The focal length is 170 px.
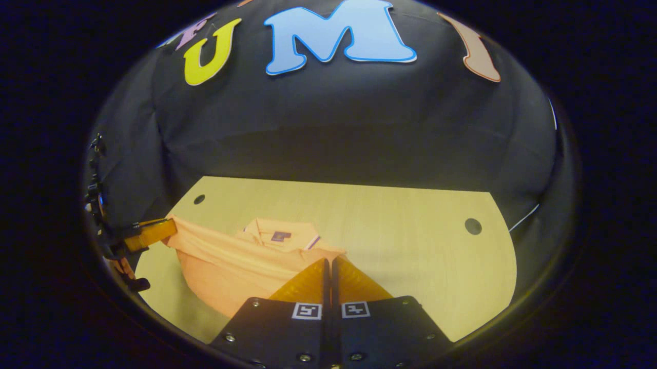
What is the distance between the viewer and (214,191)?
496 mm

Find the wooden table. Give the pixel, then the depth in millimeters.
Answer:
(410, 246), 283 millimeters

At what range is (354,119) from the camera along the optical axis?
348mm

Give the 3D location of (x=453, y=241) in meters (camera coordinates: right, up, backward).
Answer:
(0.269, -0.130, -0.264)

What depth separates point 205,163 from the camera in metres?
0.557

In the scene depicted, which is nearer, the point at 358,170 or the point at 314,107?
the point at 314,107

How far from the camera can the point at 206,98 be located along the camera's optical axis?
36.0cm

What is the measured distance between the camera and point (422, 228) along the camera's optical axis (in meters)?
0.313

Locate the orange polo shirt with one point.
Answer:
(241, 266)

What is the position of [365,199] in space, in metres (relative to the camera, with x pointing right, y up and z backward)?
(0.092, -0.031, -0.414)

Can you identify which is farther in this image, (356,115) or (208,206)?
(208,206)

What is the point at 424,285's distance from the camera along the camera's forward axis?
20.6 cm

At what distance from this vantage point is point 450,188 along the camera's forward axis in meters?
0.397

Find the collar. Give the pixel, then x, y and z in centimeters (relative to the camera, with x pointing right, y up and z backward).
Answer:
[279, 233], at (-10.8, -11.1, -33.7)

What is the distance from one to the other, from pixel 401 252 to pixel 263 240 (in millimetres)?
286

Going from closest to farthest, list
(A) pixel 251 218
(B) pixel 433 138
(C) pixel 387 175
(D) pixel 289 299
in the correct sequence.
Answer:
(D) pixel 289 299
(B) pixel 433 138
(A) pixel 251 218
(C) pixel 387 175

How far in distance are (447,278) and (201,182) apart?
0.892 metres

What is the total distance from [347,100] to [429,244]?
39.5 centimetres

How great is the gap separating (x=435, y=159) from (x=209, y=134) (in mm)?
737

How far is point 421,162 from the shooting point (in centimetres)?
37.5
